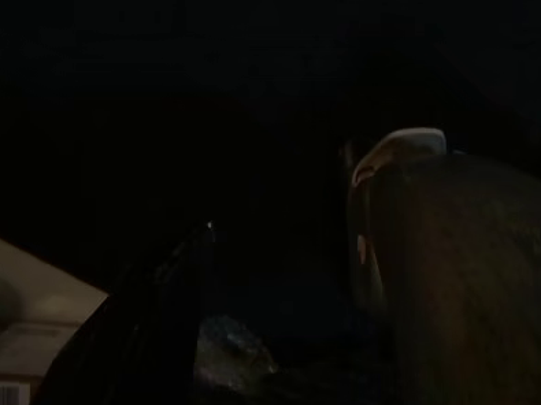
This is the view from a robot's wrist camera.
**If you measured straight from point (x=296, y=101) to point (x=110, y=64) with a ruler, what would you get?**
0.176 metres.

**Is point (x=429, y=290) farther from the camera than point (x=110, y=64)? True or false?**
False.

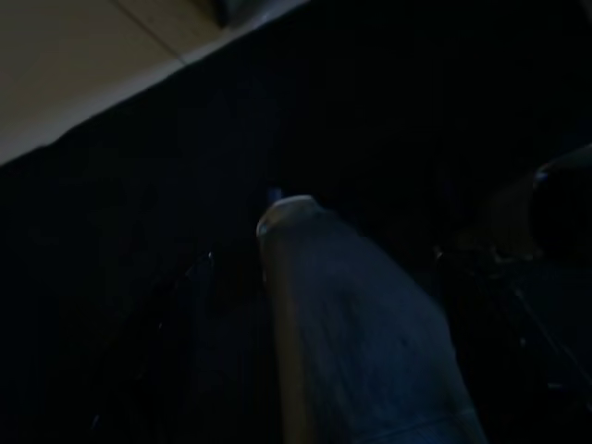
**If you measured straight from point (x=192, y=273) to point (x=427, y=376) with a ruler, what would you get?**
0.069 metres.

**Is point (x=532, y=318) farther from the camera than point (x=192, y=273)? True or false?**
False.

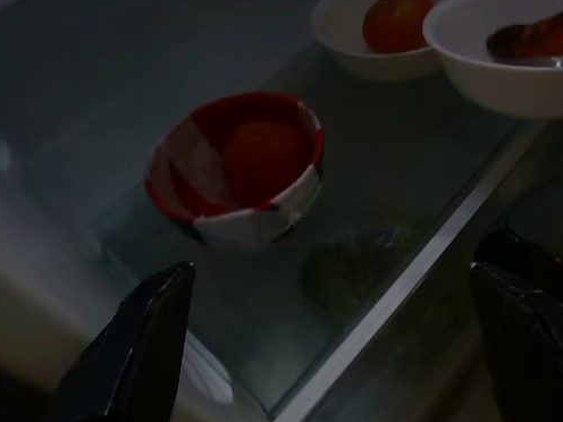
**If you measured straight from point (x=517, y=421) to point (x=476, y=67) with a ruler, what would you get?**
0.229 metres.

**Is point (x=476, y=67) farther from the camera than point (x=528, y=305)? True or false?**
True.

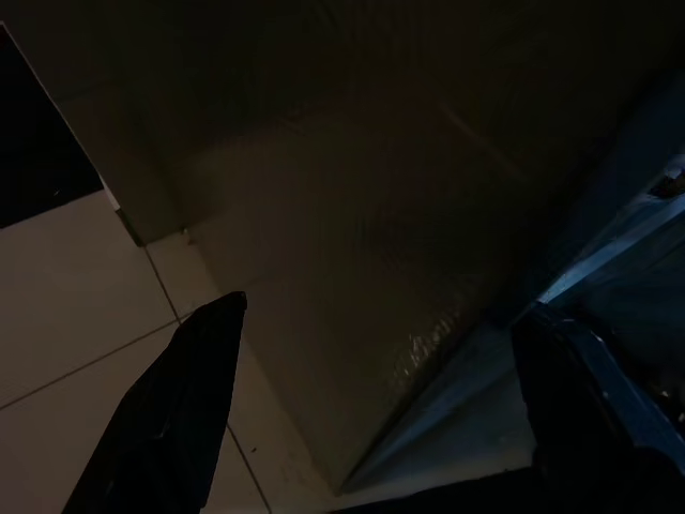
**If you measured straight from point (x=208, y=446) to point (x=622, y=431) with a ruler, what would you get?**
0.071 metres.

